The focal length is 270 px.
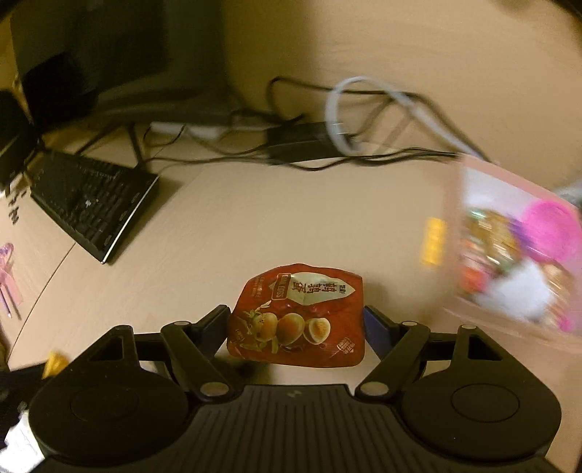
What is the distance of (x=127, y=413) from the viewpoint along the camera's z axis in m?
0.043

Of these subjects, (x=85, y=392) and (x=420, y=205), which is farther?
(x=420, y=205)

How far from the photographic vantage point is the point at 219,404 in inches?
2.08

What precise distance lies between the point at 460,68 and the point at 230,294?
14.45 inches

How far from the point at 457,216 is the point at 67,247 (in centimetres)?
50.0

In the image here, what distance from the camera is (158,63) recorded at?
0.738ft

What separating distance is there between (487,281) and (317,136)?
26.6 centimetres

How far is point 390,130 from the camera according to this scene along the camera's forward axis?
34.2cm

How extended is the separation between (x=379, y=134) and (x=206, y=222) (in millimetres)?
266

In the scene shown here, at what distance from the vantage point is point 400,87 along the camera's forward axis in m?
0.284

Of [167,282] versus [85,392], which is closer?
[85,392]

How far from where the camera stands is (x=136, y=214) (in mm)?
297

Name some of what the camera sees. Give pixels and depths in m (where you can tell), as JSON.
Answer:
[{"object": "red snack packet", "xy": [297, 315], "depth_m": 0.117}, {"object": "black keyboard", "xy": [91, 204], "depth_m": 0.295}, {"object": "clear pink box", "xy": [517, 251]}, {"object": "black power adapter", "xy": [302, 142], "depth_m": 0.335}]

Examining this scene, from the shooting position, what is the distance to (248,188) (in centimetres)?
33.1

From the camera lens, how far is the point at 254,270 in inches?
10.33

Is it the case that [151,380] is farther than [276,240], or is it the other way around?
[276,240]

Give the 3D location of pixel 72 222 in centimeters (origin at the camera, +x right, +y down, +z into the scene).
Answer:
(-32.3, -3.9, 28.9)

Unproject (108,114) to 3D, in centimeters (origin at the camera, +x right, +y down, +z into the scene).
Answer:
(-30.4, -21.9, 31.8)
